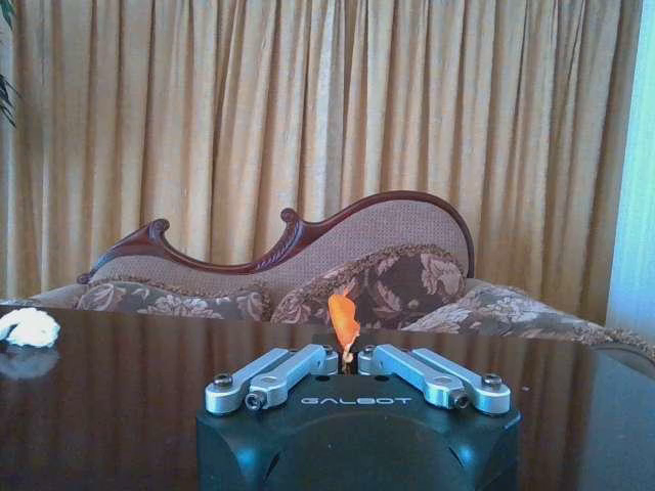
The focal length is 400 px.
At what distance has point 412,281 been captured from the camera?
1456 millimetres

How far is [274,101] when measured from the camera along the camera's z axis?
7.272ft

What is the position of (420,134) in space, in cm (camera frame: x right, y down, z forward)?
(54.9, -64.2, 225.6)

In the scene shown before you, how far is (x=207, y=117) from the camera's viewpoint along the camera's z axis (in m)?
2.187

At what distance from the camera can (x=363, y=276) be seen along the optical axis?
1.479 meters

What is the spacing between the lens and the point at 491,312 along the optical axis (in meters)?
1.205

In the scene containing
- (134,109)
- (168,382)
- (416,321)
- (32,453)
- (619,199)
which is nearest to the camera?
(32,453)

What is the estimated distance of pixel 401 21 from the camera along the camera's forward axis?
2204 mm

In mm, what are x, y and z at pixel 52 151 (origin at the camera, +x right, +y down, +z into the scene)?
(-1504, -537, 2210)

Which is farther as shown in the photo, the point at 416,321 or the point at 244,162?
the point at 244,162

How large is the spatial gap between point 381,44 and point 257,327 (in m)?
2.106

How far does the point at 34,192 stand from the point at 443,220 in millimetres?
2223

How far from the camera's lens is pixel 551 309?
1.159m

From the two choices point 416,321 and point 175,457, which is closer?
point 175,457

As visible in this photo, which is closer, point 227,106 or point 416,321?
point 416,321

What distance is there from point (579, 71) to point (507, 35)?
464 millimetres

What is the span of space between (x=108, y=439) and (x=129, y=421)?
2.2 centimetres

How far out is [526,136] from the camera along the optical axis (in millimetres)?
2268

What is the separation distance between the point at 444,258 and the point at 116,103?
1935 millimetres

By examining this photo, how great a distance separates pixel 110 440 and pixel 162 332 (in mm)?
224

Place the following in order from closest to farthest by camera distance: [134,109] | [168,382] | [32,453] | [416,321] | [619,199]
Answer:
1. [32,453]
2. [168,382]
3. [416,321]
4. [619,199]
5. [134,109]

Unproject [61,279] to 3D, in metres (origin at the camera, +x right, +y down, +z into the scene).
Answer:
(-1.485, 0.181, 2.261)

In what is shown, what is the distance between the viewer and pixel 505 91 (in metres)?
2.231
